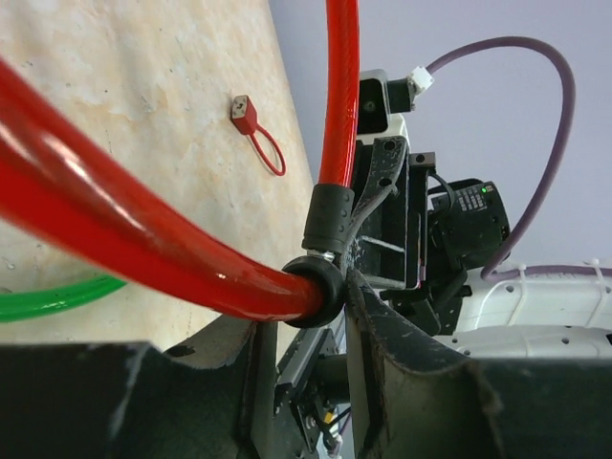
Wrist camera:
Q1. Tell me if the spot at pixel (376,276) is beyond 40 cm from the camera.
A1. No

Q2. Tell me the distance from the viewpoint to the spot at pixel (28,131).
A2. 4 cm

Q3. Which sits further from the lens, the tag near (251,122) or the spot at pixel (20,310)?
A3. The tag near (251,122)

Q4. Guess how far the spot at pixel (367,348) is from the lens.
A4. 8 cm

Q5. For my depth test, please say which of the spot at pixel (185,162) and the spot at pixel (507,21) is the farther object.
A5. The spot at pixel (507,21)

